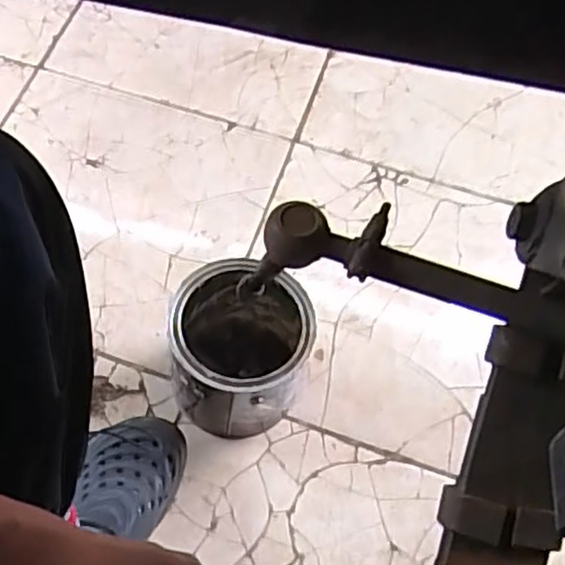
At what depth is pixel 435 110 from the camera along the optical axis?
3.634ft

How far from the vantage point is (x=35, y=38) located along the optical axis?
1089 millimetres

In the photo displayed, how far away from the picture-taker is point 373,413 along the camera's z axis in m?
0.813

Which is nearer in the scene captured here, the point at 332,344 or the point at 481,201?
the point at 332,344

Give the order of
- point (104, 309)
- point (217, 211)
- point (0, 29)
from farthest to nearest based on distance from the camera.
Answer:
point (0, 29), point (217, 211), point (104, 309)

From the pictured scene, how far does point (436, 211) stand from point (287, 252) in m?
0.568

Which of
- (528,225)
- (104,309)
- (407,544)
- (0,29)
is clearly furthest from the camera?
(0,29)

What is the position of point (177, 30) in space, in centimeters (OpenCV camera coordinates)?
(-16.3, -37.6, 108.3)

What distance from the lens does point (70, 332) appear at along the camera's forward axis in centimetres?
41.8

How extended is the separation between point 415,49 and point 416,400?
1.760 ft

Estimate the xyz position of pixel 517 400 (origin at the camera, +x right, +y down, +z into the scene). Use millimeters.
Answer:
(150, 78, 463)

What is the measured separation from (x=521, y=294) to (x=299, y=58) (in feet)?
2.461

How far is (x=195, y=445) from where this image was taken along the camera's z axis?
2.569ft

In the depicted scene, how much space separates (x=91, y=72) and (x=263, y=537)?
2.390 ft

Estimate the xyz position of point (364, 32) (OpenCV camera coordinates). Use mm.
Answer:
(40, -127, 384)

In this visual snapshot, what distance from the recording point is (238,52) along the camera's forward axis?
110.7 cm

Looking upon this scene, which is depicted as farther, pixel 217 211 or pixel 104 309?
pixel 217 211

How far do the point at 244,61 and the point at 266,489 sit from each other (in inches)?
26.63

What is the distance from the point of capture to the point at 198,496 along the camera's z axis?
29.19 inches

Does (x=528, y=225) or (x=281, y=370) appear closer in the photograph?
(x=528, y=225)

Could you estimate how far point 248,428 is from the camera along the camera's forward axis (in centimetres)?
78.4

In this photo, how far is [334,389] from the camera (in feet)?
2.681

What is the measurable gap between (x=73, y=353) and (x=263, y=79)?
803 millimetres
